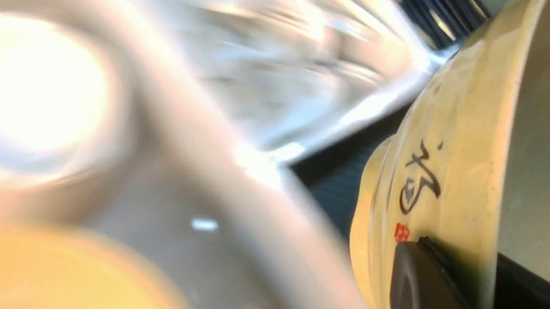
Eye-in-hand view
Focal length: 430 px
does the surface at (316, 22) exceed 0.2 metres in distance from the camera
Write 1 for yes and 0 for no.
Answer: 1
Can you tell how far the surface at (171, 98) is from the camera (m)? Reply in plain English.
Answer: The surface at (171, 98) appears at a camera distance of 0.375 metres.
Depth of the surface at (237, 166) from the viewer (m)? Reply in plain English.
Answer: The distance between the lens and the surface at (237, 166) is 0.347 metres.
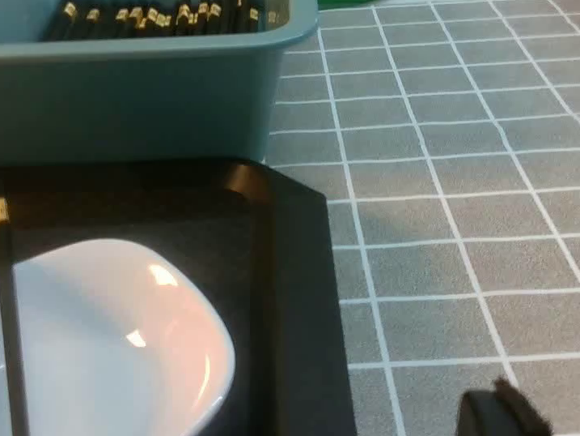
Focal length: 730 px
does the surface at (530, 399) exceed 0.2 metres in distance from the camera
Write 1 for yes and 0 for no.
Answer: 1
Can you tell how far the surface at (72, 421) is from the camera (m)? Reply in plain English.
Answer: The surface at (72, 421) appears at a camera distance of 0.274 metres.
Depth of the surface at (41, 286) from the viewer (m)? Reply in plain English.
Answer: The distance between the lens and the surface at (41, 286) is 0.307 metres.
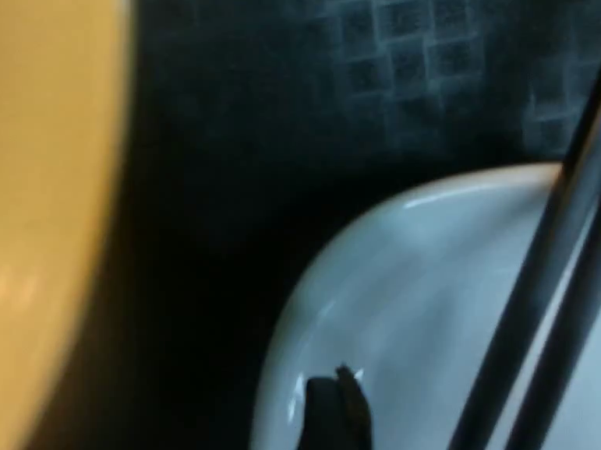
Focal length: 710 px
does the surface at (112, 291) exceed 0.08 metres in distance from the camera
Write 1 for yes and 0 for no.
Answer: 1
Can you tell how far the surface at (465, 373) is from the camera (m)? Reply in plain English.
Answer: The surface at (465, 373) appears at a camera distance of 0.171 metres.
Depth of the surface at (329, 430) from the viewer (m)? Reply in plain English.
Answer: The distance between the lens and the surface at (329, 430) is 0.097 metres.
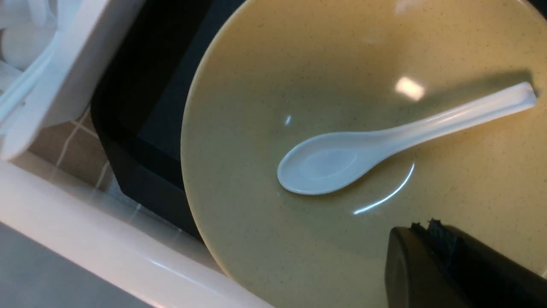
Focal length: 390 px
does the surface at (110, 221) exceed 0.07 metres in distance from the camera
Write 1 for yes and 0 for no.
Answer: 1
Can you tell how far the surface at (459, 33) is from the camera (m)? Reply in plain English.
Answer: The surface at (459, 33) appears at a camera distance of 0.241 metres.
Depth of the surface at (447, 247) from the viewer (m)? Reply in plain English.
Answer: The distance between the lens and the surface at (447, 247) is 0.102 metres.
